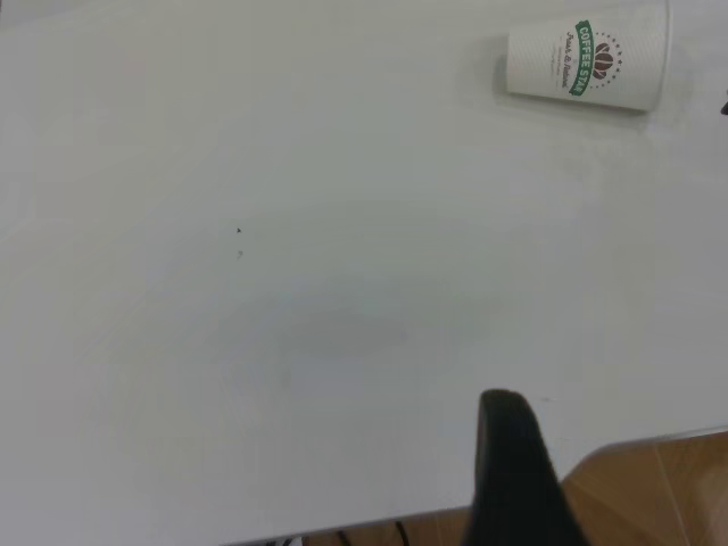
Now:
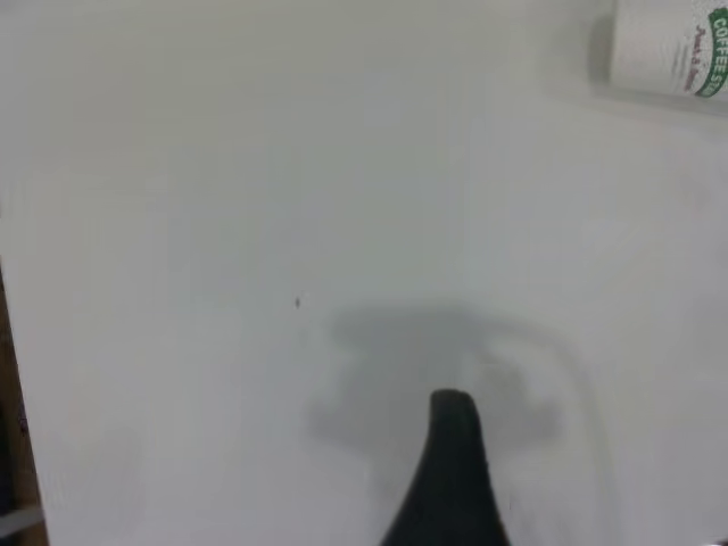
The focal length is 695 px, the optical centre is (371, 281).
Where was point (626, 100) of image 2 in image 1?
[520, 107]
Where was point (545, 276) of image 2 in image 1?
[450, 224]
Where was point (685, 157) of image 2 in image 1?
[565, 147]
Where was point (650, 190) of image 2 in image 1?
[537, 168]
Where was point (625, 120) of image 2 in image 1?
[518, 119]
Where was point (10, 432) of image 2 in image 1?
out of view
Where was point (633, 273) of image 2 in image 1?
[523, 226]
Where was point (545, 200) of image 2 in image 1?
[453, 170]
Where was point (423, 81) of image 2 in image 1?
[362, 83]
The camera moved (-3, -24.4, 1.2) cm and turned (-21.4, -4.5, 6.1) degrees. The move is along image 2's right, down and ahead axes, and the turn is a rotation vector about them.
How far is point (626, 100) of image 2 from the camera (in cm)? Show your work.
Match in image 1: (520, 107)
Lens distortion: small
Corrected for the turn = (520, 107) rotated by (21.4, 4.5, -6.1) degrees = (575, -245)
Disparity in y = -245 - 100 = -345 px
Pixels from centre = -245 - 281 = -526 px
Depth = (focal length * move down - pixels from centre * move ahead) / disparity = (695 * (-24.4) - (-526) * 1.2) / (-345) = (-16958 - (-631.2)) / (-345) = -16326.8 / (-345) = 47.3 cm
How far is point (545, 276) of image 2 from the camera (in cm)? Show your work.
Match in image 1: (450, 224)
Lens distortion: small
Corrected for the turn = (450, 224) rotated by (21.4, 4.5, -6.1) degrees = (496, -74)
Disparity in y = -74 - 276 = -350 px
Pixels from centre = -74 - 281 = -355 px
Depth = (focal length * move down - pixels from centre * move ahead) / disparity = (695 * (-24.4) - (-355) * 1.2) / (-350) = (-16958 - (-426)) / (-350) = -16532 / (-350) = 47.2 cm
